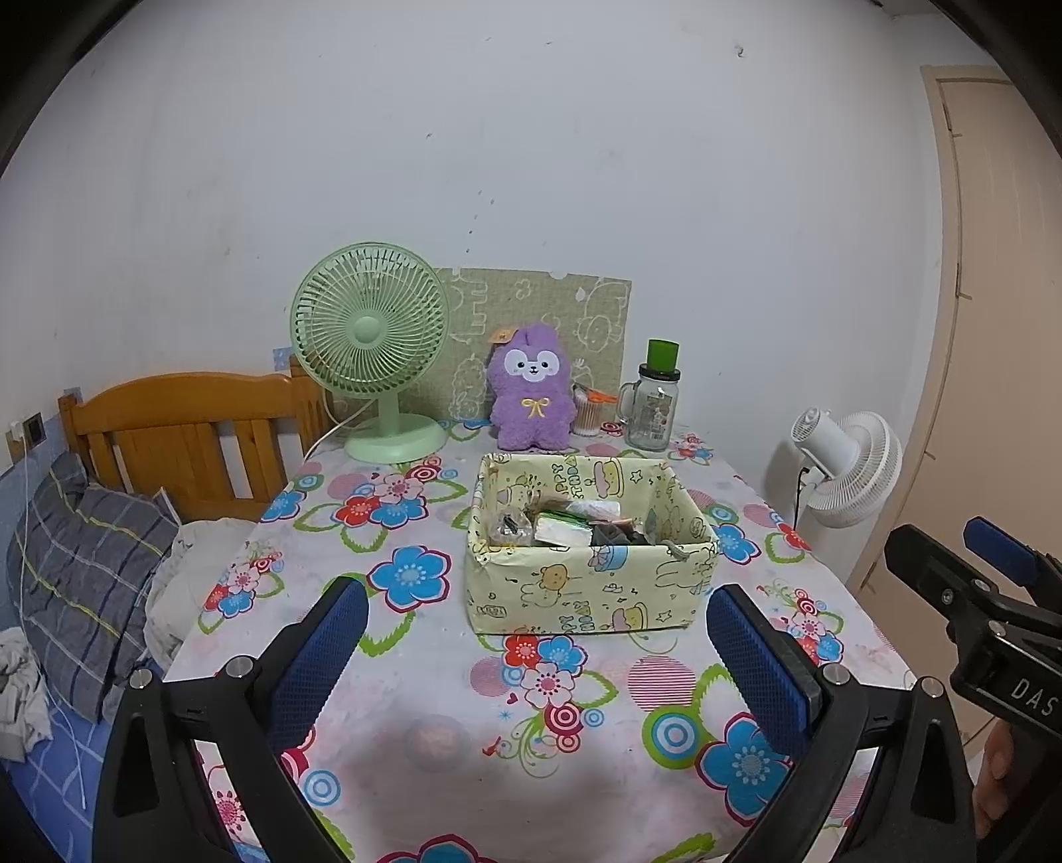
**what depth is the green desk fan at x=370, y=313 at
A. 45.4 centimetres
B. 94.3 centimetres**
A.

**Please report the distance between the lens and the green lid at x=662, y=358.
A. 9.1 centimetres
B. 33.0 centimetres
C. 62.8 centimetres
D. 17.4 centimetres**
C.

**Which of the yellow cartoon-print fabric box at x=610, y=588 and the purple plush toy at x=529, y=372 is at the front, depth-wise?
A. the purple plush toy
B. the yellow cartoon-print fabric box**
B.

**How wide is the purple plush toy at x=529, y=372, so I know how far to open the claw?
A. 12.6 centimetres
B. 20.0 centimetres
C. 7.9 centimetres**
A.

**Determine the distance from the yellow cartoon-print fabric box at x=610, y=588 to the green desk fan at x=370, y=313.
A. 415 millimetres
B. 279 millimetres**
A.

